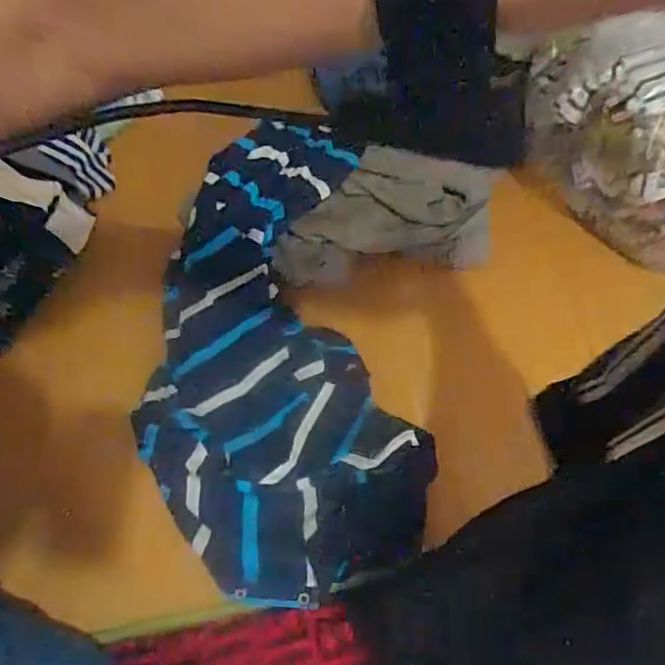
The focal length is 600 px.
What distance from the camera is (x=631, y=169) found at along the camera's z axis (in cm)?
63.4

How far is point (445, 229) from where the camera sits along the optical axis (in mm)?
683

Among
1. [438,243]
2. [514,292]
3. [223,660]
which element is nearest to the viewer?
[223,660]

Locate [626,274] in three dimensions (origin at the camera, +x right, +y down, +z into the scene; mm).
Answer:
(369, -73, 756)

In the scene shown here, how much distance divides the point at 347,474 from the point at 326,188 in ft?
1.023

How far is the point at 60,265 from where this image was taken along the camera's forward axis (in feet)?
2.222

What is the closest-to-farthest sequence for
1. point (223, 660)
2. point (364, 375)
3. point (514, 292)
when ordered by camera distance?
point (223, 660)
point (364, 375)
point (514, 292)

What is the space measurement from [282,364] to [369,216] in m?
0.196

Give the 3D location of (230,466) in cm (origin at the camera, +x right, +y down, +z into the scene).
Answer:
(-9.9, 12.9, 58.1)

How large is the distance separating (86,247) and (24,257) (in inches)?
2.57

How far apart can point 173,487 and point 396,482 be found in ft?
0.700

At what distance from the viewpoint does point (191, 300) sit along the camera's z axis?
66.5cm

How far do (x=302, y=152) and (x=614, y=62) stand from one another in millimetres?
338

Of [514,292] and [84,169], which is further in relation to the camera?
[514,292]

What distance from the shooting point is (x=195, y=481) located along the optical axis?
0.577 metres

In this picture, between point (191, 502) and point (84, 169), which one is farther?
point (84, 169)

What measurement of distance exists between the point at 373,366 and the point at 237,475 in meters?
0.199

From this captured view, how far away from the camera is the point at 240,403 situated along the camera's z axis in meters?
0.606

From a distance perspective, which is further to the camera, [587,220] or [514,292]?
[514,292]

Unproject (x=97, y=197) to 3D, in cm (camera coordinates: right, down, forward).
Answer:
(-29.1, -16.7, 74.6)

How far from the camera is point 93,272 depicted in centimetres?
68.0

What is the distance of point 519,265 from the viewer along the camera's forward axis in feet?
2.673

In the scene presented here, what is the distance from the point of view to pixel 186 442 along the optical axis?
1.932 feet
